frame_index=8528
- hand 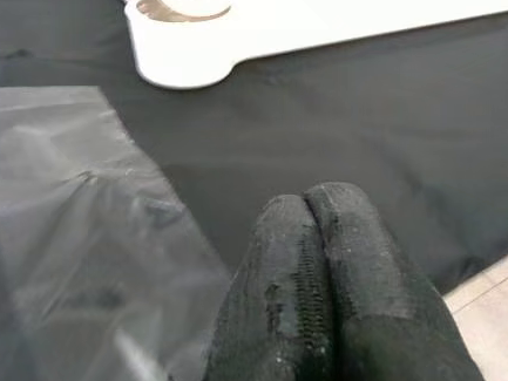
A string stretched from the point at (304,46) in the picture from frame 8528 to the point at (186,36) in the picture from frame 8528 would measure 90 mm.
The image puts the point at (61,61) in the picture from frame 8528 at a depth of 274 mm.
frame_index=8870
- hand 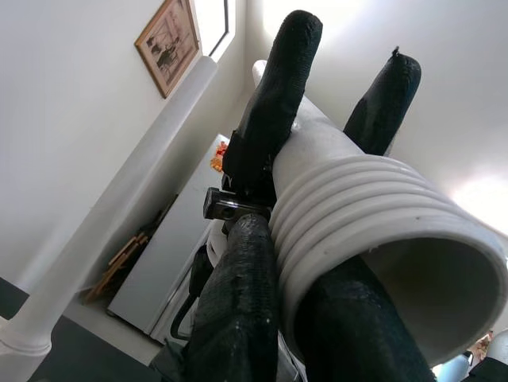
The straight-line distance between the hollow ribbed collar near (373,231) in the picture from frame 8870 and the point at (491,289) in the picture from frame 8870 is 30 mm.
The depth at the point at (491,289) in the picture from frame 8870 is 65 mm.
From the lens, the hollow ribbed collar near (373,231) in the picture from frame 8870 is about 58 mm away.
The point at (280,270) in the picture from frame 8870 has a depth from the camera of 66 mm.
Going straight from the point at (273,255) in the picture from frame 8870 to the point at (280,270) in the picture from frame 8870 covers 4 mm.
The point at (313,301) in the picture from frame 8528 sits 65 mm from the camera.
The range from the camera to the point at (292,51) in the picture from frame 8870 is 119 mm.
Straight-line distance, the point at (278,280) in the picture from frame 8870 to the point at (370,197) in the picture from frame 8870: 25 mm.
